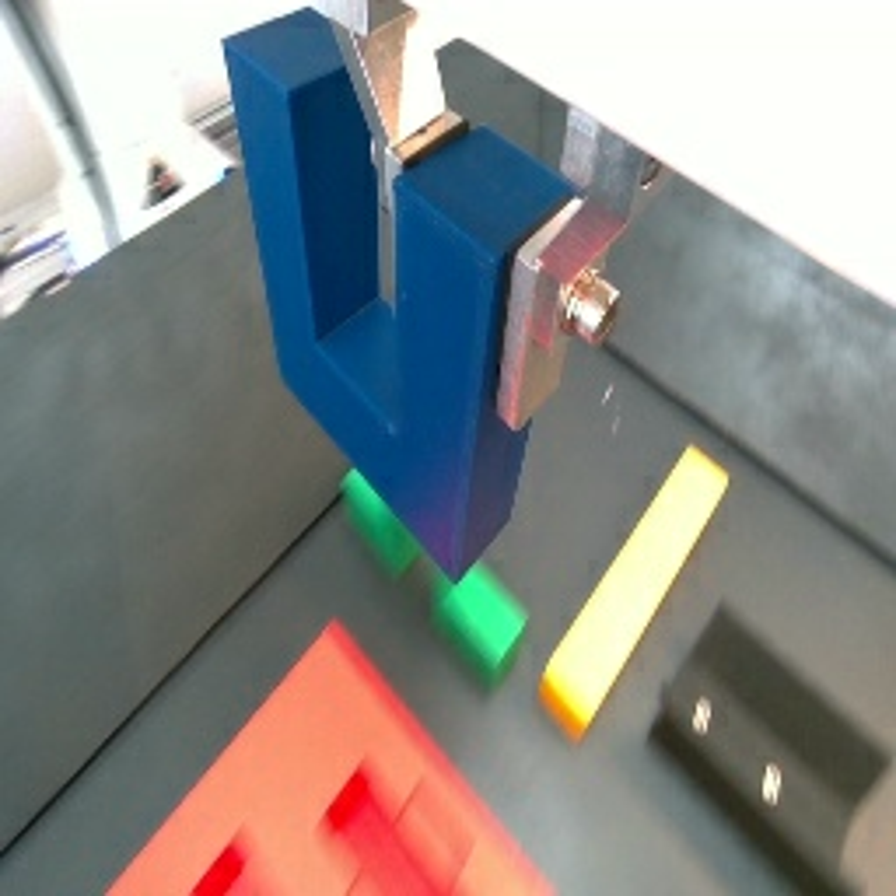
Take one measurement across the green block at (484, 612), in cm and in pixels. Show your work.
Physical span ≈ 5.0 cm
Opposite edges: (452, 641), (507, 592)
Span in the image = √((507 − 452)² + (641 − 592)²) = 74 px
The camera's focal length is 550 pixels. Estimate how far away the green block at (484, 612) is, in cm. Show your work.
Depth = focal length × physical span / span in the image = 550 × 5.0 / 74 = 37.2 cm
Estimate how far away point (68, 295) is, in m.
0.356
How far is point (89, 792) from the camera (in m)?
0.364
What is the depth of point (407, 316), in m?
0.148
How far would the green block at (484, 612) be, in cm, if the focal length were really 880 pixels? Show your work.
Depth = focal length × physical span / span in the image = 880 × 5.0 / 74 = 59.5 cm
